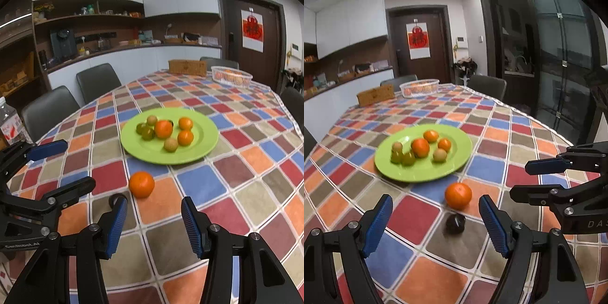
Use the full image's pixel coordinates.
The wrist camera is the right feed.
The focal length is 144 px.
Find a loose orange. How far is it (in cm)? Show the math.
Position in the image: (458, 195)
Edge pixels: (445, 189), (470, 201)
Size in the image = √((470 − 445)² + (201 − 189)²) = 28 px
Actual size ≈ 3.9 cm
Depth = focal length × actual size ÷ size in the image = 144 × 3.9 ÷ 28 = 20.1 cm
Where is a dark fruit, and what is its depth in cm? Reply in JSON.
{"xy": [455, 224], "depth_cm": 16.8}
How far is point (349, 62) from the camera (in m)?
1.471
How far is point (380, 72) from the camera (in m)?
1.557
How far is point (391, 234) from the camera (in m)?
0.180
